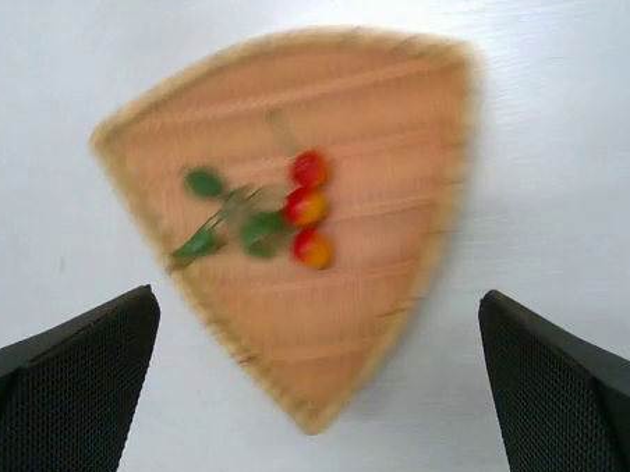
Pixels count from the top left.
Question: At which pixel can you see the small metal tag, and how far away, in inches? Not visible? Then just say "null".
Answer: null

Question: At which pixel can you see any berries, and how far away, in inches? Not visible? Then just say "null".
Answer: [304, 208], 14 inches

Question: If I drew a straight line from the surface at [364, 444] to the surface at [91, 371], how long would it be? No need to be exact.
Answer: 11 inches.

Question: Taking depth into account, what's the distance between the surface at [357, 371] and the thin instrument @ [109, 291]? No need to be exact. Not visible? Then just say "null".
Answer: null

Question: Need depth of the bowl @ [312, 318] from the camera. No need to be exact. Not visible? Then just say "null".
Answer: 14 inches.

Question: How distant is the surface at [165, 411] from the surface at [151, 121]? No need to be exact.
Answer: 8 inches.

